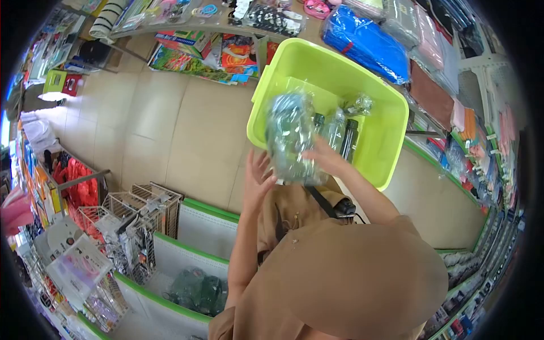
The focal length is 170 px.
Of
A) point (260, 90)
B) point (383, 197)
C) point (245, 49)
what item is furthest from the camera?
point (245, 49)

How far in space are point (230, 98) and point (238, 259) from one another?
1.114 m

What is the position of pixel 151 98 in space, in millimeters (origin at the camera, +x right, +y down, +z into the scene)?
(-998, -637, 1193)

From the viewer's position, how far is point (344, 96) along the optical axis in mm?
740

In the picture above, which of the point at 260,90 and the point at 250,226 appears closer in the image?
the point at 250,226

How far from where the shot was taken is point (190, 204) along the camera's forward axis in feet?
3.911

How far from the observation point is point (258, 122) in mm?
503

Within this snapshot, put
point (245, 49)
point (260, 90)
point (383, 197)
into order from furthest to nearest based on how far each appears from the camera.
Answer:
1. point (245, 49)
2. point (260, 90)
3. point (383, 197)

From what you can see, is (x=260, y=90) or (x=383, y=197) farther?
(x=260, y=90)

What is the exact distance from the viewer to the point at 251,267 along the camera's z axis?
0.366 metres

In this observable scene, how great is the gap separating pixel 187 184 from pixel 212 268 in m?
0.698

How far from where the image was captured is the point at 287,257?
284 mm

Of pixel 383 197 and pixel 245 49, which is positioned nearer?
pixel 383 197

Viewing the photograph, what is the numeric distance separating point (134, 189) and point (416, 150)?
2186 millimetres

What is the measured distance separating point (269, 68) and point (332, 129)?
413 millimetres

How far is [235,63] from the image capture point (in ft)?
3.055

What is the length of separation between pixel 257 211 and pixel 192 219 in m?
0.991

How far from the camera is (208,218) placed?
118.7cm

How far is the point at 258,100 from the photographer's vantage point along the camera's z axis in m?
0.483

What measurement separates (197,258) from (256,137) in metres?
0.757

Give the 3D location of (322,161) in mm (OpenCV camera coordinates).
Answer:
(121, -19, 353)

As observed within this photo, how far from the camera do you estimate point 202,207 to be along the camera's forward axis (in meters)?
1.255

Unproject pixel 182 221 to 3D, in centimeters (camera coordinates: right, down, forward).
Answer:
(-61.8, 38.6, 117.5)
